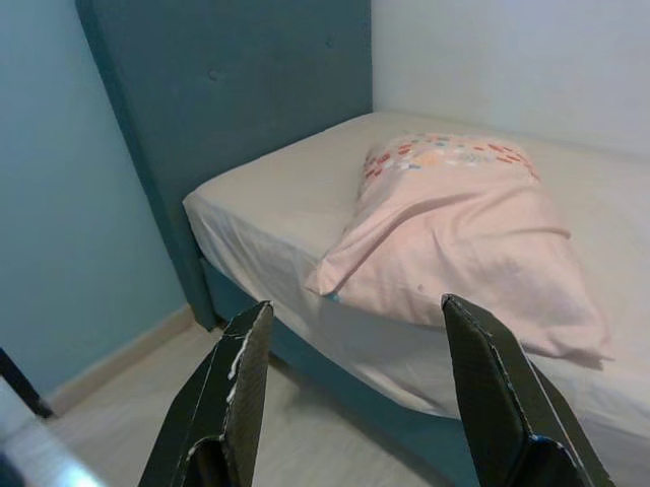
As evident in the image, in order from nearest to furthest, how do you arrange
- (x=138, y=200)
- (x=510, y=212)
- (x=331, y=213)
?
(x=510, y=212), (x=331, y=213), (x=138, y=200)

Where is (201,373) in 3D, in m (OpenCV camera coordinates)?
(-0.025, 0.026, 0.082)

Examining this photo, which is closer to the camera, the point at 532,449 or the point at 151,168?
the point at 532,449

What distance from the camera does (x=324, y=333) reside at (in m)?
0.768

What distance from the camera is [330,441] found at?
910mm

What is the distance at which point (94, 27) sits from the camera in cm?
77.1

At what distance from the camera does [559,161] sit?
1016 mm

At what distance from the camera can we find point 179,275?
3.729 feet

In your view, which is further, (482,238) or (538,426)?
(482,238)

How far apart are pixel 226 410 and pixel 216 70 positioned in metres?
1.008

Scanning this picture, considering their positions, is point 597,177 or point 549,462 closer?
point 549,462

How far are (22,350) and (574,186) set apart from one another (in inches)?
49.53

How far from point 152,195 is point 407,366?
2.289 ft

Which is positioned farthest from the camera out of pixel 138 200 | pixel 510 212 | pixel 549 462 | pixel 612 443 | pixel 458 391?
pixel 138 200

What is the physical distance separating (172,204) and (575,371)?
85.3 centimetres

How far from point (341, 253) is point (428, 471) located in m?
0.561

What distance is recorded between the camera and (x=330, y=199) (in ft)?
2.907

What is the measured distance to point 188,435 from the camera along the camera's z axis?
6.9 centimetres

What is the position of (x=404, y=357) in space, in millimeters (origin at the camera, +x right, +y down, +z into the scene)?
(119, 181, 658)

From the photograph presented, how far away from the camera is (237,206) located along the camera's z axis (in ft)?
2.892

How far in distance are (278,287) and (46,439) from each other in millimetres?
673

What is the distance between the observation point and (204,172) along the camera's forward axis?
101.4cm

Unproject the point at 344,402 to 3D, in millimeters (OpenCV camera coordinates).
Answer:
(32, 338, 882)
